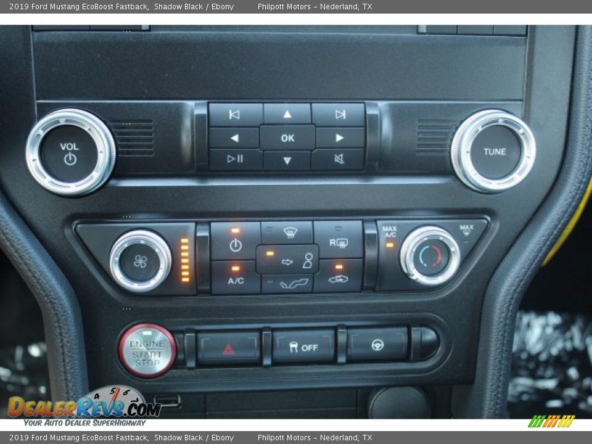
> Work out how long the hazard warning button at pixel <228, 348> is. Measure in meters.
About 0.038 m
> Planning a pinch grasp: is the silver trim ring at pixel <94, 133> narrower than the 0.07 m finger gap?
Yes
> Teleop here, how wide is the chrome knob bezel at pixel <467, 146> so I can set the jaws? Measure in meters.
About 0.050 m
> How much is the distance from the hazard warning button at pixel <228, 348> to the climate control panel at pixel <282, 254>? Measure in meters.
About 0.067 m
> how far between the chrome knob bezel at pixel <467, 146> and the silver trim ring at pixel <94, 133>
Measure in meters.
About 0.214 m
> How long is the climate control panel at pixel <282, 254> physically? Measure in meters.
About 0.222 m
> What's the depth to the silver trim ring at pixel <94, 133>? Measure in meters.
About 0.482 m
